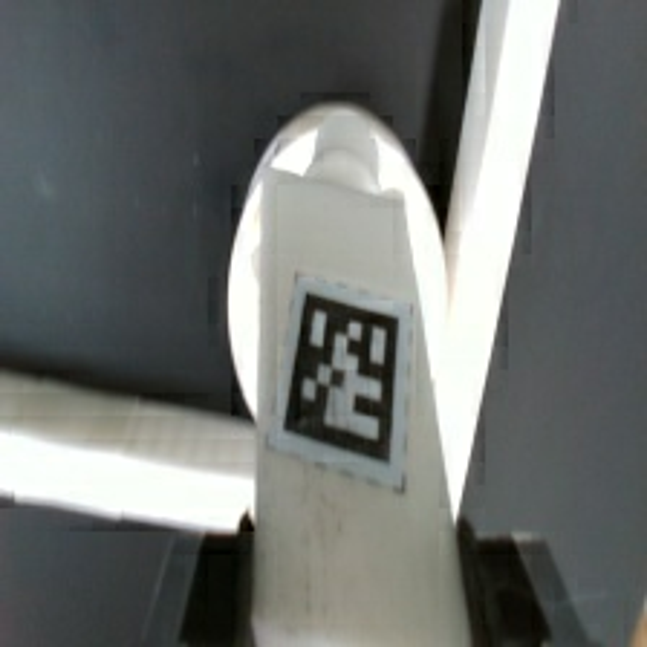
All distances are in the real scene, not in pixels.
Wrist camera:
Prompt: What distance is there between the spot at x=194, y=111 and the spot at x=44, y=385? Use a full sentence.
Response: The actual distance between the spot at x=194, y=111 and the spot at x=44, y=385 is close to 11.6 cm.

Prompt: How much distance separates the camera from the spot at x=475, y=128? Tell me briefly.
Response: The depth of the spot at x=475, y=128 is 20.7 cm.

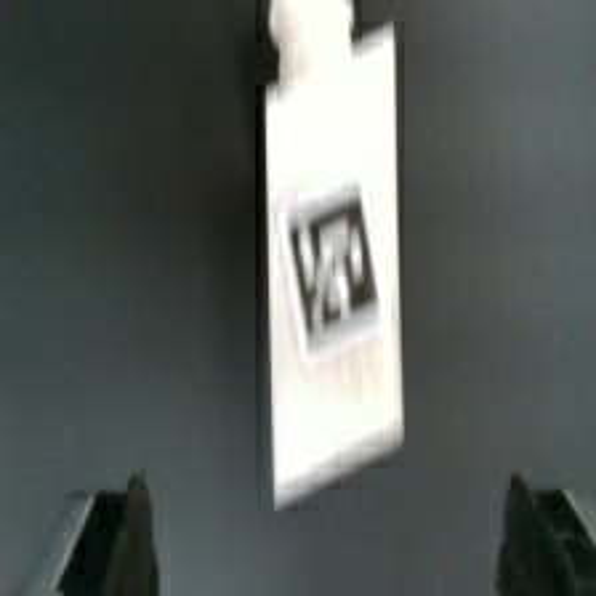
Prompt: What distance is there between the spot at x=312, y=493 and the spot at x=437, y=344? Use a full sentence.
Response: The actual distance between the spot at x=312, y=493 and the spot at x=437, y=344 is close to 5.1 cm.

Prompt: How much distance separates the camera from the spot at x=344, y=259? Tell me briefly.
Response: The depth of the spot at x=344, y=259 is 10.7 cm.

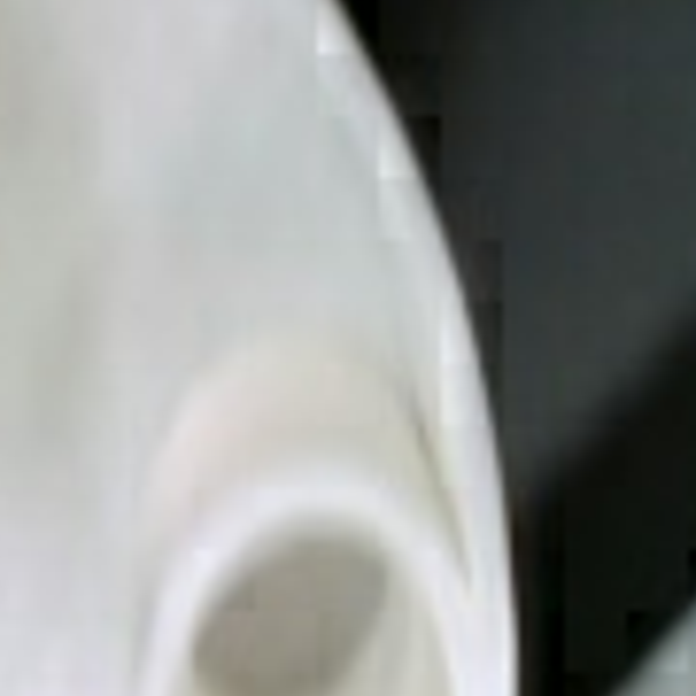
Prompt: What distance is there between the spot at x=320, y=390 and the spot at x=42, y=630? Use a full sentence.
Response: The actual distance between the spot at x=320, y=390 and the spot at x=42, y=630 is close to 3.6 cm.

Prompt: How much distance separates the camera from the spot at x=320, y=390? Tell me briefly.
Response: The depth of the spot at x=320, y=390 is 12.0 cm.

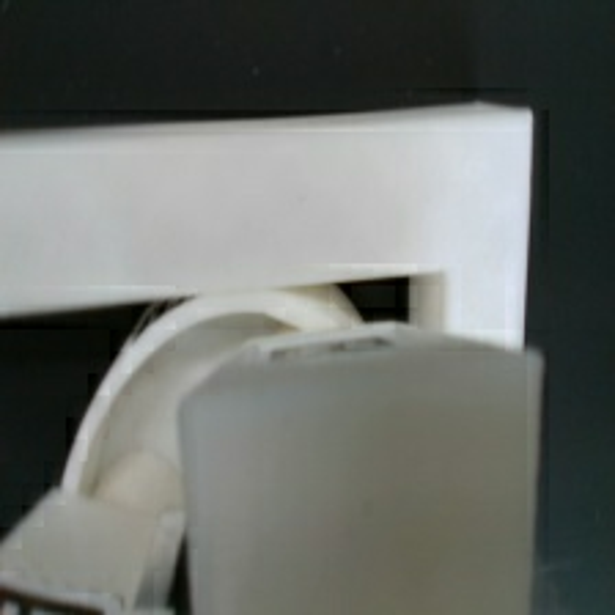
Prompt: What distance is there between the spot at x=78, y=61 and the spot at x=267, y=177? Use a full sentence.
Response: The actual distance between the spot at x=78, y=61 and the spot at x=267, y=177 is close to 6.1 cm.

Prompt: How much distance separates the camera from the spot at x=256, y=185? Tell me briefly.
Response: The depth of the spot at x=256, y=185 is 9.7 cm.

